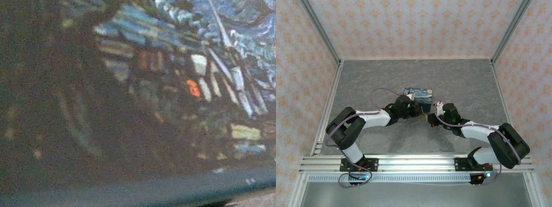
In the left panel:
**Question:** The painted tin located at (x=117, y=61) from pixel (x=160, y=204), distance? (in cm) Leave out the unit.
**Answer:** 2.4

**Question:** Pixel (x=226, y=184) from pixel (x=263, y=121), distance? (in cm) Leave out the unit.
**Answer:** 2.0

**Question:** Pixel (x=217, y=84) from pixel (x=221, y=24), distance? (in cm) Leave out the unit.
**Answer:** 1.8

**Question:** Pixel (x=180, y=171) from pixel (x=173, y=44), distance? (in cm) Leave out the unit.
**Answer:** 2.5

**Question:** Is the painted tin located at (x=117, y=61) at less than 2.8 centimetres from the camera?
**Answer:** nope

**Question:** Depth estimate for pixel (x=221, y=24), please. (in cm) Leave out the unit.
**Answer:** 7.8

